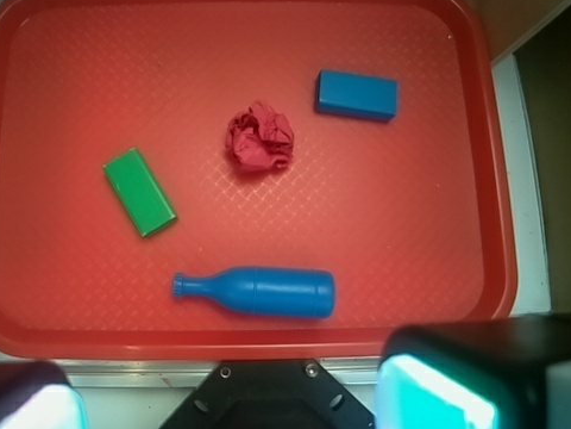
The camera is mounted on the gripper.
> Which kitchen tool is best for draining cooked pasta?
A colander
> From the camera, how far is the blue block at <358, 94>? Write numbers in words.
twelve inches
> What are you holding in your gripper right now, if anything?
Nothing
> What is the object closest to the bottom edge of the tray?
It is a blue toy-like bottle lying on its side.
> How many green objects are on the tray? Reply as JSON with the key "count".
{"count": 1}
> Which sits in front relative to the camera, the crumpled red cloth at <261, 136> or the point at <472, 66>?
the crumpled red cloth at <261, 136>
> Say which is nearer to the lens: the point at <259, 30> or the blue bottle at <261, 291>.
the blue bottle at <261, 291>
